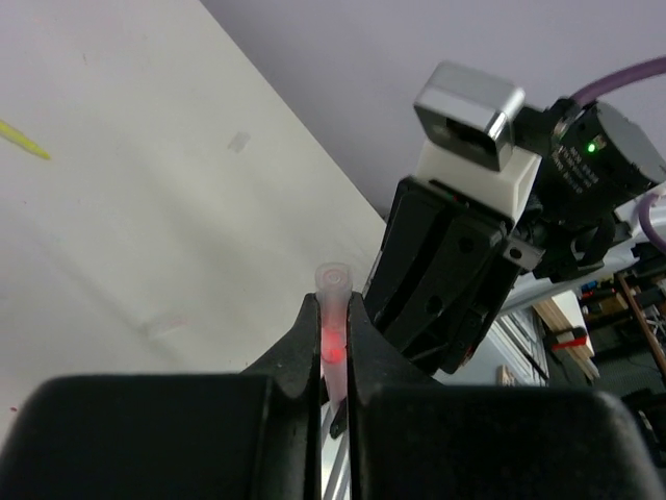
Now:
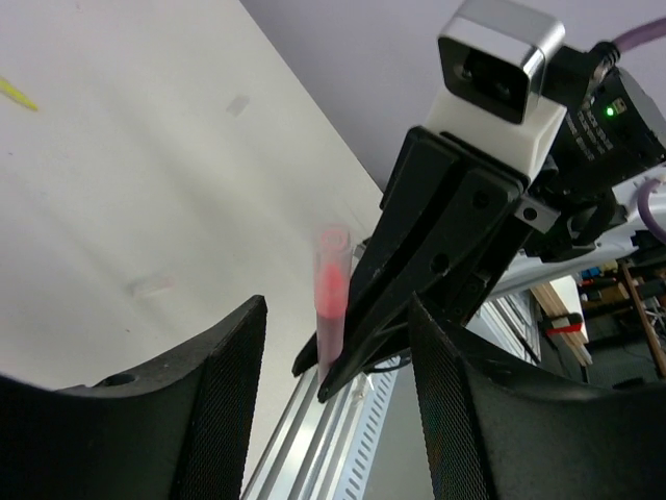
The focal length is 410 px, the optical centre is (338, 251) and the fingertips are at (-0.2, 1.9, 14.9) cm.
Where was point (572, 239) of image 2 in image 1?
[577, 260]
